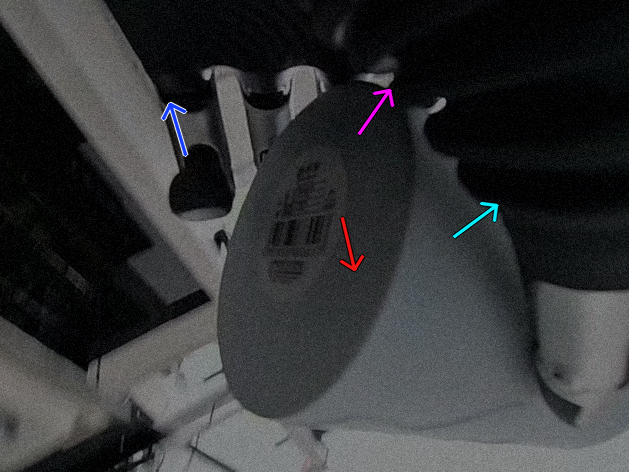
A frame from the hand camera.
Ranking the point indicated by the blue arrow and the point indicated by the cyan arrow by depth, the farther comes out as the point indicated by the blue arrow.
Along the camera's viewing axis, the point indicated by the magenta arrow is 8 cm out.
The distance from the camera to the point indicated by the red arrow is 7 cm.
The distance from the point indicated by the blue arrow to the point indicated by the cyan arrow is 10 cm.
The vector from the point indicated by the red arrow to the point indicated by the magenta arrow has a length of 3 cm.
